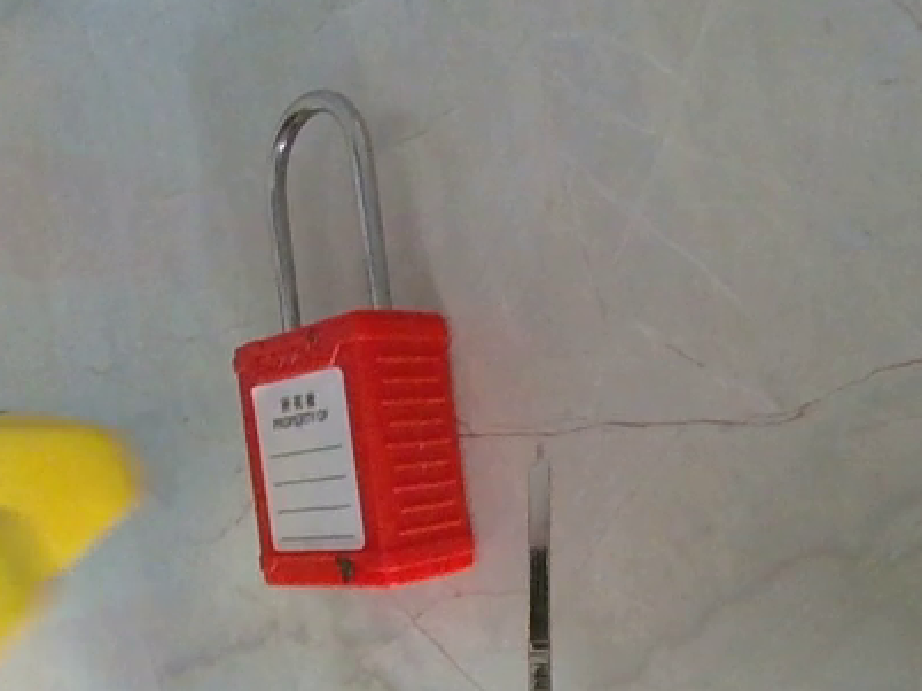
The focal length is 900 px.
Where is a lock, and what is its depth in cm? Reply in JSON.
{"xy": [347, 396], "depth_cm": 14.6}
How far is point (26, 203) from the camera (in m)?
0.271
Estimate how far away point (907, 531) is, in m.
0.109
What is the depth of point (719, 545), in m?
0.126
